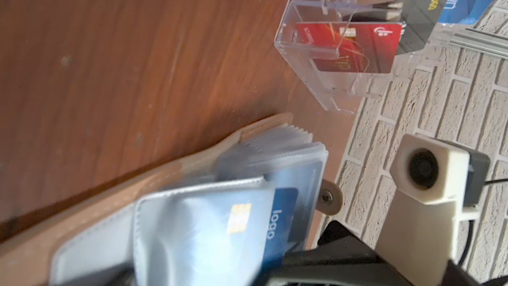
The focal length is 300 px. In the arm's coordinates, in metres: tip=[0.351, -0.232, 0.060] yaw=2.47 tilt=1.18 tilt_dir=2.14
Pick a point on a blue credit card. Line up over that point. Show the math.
Blue credit card: pixel (284, 213)
Where the gripper would land: (199, 229)
Offset right in the image ≈ 0.031 m
Offset up in the image ≈ -0.032 m, after correcting for the viewing angle (in raw pixels, the point is above the landing spot)
Image right, in the arm's axes = (cos(yaw), sin(yaw)) = (cos(2.47), sin(2.47)) = (-0.783, 0.622)
Image up, in the arm's axes = (-sin(yaw), cos(yaw)) = (-0.622, -0.783)
Move = offset right × image right + offset up × image up = 0.031 × (-0.783, 0.622) + (-0.032) × (-0.622, -0.783) = (-0.004, 0.044) m
Target = tip + move = (0.351, -0.232) + (-0.004, 0.044) = (0.347, -0.188) m
Distance to move = √((-0.004)² + 0.044²) = 0.044 m
Lined up before the move (within 0.02 m)? 0.044 ≥ 0.02, so no
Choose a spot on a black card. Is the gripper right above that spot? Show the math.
Black card: pixel (421, 12)
Where the gripper would land: (199, 229)
Offset right in the image ≈ 0.137 m
Offset up in the image ≈ 0.018 m
Image right, in the arm's axes = (cos(yaw), sin(yaw)) = (cos(2.47), sin(2.47)) = (-0.783, 0.622)
Image up, in the arm's axes = (-sin(yaw), cos(yaw)) = (-0.622, -0.783)
Move = offset right × image right + offset up × image up = 0.137 × (-0.783, 0.622) + 0.018 × (-0.622, -0.783) = (-0.118, 0.071) m
Target = tip + move = (0.351, -0.232) + (-0.118, 0.071) = (0.233, -0.161) m
Distance to move = √((-0.118)² + 0.071²) = 0.138 m
Lined up (within 0.02 m)? 0.138 ≥ 0.02, so no
